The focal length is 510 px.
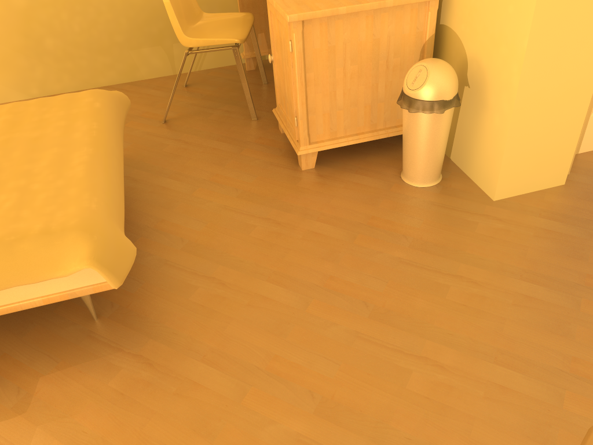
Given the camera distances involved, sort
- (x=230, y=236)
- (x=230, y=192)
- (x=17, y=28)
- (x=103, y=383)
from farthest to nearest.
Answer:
(x=17, y=28), (x=230, y=192), (x=230, y=236), (x=103, y=383)

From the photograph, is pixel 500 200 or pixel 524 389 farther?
pixel 500 200

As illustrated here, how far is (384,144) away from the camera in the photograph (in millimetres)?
2569

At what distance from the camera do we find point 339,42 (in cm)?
213

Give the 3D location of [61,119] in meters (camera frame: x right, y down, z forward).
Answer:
(-0.93, -0.41, 2.04)

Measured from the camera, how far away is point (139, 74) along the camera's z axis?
3.42m

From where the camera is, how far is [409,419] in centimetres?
140

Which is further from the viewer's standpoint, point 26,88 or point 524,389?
point 26,88

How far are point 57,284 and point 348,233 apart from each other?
41.6 inches

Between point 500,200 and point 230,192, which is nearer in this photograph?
point 500,200

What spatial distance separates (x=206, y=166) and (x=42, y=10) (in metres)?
1.54

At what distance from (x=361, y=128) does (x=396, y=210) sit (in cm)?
48

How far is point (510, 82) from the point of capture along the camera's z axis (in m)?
1.87

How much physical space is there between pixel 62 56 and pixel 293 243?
2.20 m

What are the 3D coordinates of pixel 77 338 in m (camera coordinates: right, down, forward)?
(-0.73, 0.39, 1.70)

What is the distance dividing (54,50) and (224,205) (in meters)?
1.82

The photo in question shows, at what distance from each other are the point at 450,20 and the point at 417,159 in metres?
0.60

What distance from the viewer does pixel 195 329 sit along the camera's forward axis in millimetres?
1700

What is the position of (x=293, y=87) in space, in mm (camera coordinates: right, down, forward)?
(-11, -582, 2212)

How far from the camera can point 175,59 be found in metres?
3.43

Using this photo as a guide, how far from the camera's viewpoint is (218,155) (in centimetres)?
259

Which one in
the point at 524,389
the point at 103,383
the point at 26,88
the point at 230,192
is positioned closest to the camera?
the point at 524,389

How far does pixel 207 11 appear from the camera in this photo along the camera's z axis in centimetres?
330
